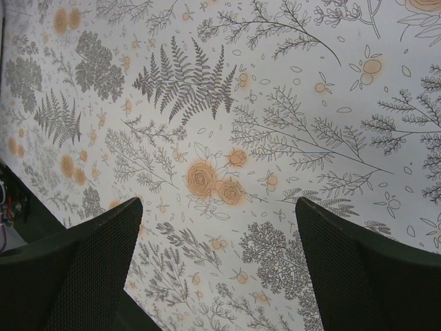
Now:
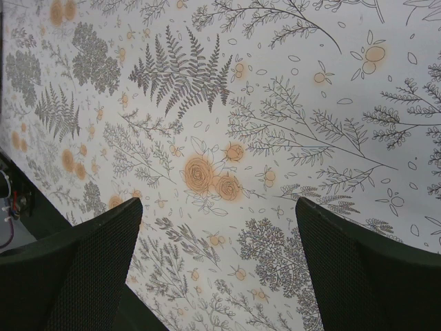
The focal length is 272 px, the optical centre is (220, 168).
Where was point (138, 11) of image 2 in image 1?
[144, 22]
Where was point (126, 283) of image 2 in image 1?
[124, 289]
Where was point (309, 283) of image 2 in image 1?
[310, 284]
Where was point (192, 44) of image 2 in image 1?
[197, 54]
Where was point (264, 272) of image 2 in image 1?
[265, 274]
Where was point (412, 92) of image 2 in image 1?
[406, 102]
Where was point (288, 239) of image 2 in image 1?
[289, 242]
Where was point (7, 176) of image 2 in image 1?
[2, 182]
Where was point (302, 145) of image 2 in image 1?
[303, 151]
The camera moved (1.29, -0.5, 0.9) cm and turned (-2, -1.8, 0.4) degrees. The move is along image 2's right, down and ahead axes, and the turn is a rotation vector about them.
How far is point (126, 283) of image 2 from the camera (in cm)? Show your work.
In image 1: (124, 289)
Lens distortion: small
Corrected for the turn = (124, 289) rotated by (2, 1.8, -0.4) degrees = (136, 277)
Parallax in x = 136 - 126 = 10 px
Pixels from centre = 136 - 220 = -84 px
Depth = (focal length * move right - pixels from centre * move ahead) / parallax = (272 * 1.29 - (-84) * 0.9) / 10 = (350.88 - (-75.6)) / 10 = 426.48 / 10 = 42.6 cm
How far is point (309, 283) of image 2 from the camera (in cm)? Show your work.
In image 1: (310, 284)
Lens distortion: small
Corrected for the turn = (310, 284) rotated by (2, 1.8, -0.4) degrees = (319, 273)
Parallax in x = 319 - 309 = 10 px
Pixels from centre = 319 - 220 = 99 px
Depth = (focal length * move right - pixels from centre * move ahead) / parallax = (272 * 1.29 - 99 * 0.9) / 10 = (350.88 - 89.1) / 10 = 261.78 / 10 = 26.2 cm
